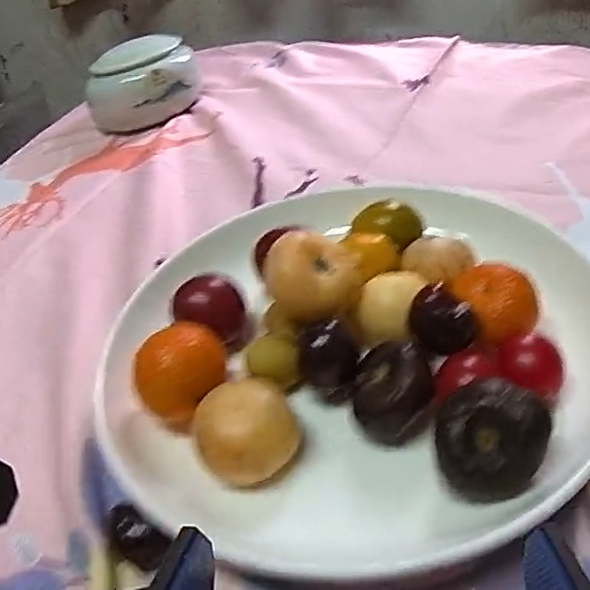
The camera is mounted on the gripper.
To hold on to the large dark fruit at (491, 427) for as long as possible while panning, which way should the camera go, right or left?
right

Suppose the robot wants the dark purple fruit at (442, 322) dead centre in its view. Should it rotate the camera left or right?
right

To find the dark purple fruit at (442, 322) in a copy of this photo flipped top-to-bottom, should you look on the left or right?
right

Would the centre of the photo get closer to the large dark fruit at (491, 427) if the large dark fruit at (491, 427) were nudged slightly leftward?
yes

